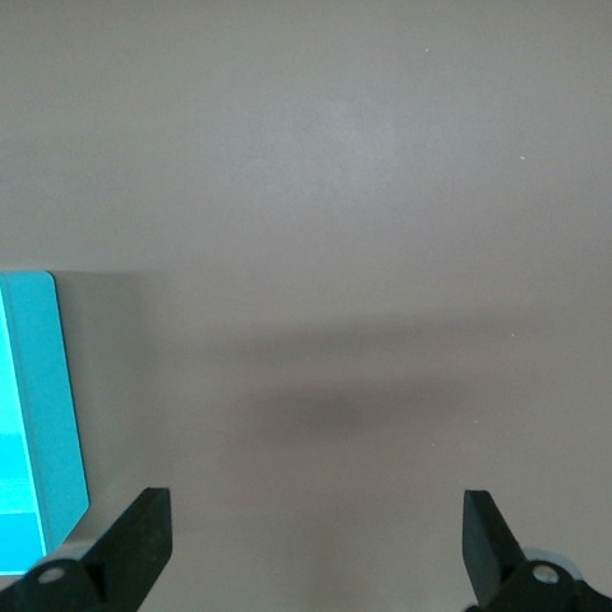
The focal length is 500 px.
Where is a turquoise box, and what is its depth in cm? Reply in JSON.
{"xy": [13, 497], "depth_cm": 61.3}
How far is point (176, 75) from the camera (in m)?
0.521
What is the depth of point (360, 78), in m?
0.521
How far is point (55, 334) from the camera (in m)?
0.556
